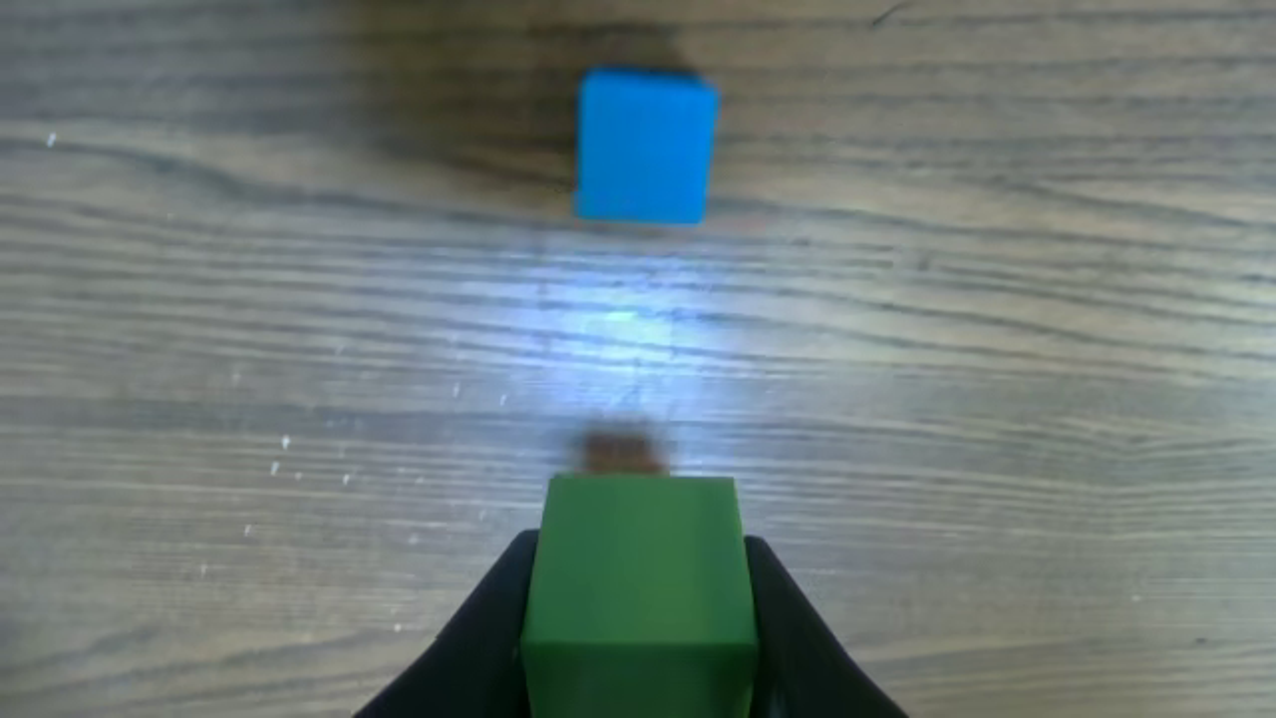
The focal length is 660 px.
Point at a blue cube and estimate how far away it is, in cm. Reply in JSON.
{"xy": [646, 146], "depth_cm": 12.6}
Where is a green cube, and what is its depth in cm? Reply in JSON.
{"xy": [638, 619], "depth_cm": 7.2}
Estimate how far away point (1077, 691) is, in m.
0.257
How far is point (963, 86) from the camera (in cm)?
14.9
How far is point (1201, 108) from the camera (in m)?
0.155
